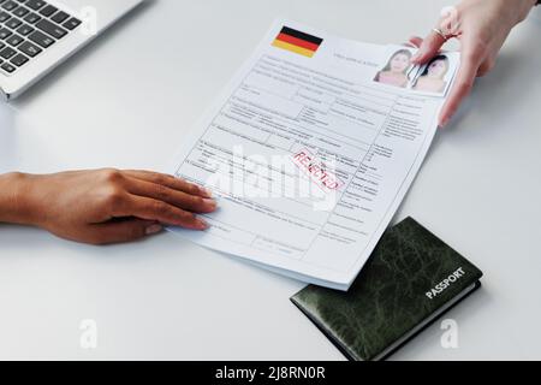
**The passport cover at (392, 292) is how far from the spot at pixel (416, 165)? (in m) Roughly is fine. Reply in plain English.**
In the real scene, the spot at pixel (416, 165) and the passport cover at (392, 292) are separated by 0.16 m, point to point.

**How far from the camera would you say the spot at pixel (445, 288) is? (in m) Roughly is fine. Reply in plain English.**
The image puts the spot at pixel (445, 288) at a depth of 0.85 m.

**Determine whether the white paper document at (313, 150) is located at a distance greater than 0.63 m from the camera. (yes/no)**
Yes

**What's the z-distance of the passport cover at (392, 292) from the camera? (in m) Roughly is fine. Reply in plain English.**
Measured from the camera, the passport cover at (392, 292) is 0.86 m away.

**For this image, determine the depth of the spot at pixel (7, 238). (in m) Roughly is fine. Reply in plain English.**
The estimated depth of the spot at pixel (7, 238) from the camera is 0.91 m.

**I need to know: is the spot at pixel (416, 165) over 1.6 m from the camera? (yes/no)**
No

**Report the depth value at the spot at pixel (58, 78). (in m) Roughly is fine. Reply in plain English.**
Measured from the camera, the spot at pixel (58, 78) is 1.04 m away.

